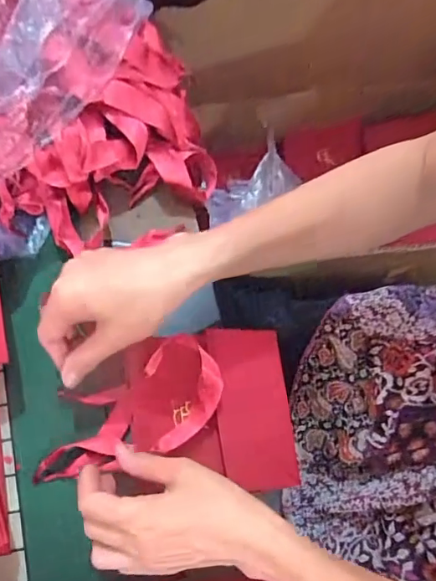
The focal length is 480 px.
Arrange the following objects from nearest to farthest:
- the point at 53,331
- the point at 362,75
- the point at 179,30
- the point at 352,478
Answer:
the point at 53,331, the point at 352,478, the point at 179,30, the point at 362,75

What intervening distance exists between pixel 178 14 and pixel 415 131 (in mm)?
467

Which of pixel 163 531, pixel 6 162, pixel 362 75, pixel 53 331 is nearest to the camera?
pixel 163 531

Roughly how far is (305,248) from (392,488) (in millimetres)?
237

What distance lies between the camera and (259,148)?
95.2 centimetres

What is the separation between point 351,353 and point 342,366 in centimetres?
1.6

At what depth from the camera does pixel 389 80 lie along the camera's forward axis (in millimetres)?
892

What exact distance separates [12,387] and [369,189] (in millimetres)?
325

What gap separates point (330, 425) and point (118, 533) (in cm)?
28.8

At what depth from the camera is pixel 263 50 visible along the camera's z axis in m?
0.799

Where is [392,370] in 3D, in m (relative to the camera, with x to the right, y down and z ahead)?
(0.173, 0.092, 0.504)

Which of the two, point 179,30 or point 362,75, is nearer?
point 179,30

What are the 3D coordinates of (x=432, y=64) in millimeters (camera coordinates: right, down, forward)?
(307, -302, 879)

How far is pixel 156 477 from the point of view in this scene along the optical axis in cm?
31.9

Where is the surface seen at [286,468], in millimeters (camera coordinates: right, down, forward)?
(56, 153, 385)

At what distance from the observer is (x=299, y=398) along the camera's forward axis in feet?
1.653

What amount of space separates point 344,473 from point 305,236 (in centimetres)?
26.3

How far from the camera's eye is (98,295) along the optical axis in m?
0.324

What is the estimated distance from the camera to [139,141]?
481 mm

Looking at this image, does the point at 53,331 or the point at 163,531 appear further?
the point at 53,331

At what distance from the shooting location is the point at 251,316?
0.604 meters

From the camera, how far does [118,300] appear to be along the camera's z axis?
32.8 cm
